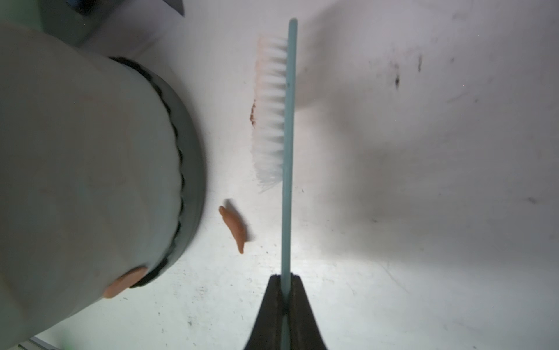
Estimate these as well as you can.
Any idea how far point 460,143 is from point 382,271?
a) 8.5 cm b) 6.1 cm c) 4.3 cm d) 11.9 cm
a
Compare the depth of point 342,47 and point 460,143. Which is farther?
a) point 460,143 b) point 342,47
b
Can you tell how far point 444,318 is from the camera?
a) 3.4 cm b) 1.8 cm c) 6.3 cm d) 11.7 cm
d
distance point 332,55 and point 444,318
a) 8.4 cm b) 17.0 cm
b
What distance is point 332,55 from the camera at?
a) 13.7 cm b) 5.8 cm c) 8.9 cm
a
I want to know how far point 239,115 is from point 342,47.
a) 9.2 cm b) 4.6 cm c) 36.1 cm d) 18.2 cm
a
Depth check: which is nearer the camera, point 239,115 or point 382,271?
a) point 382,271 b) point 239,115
a
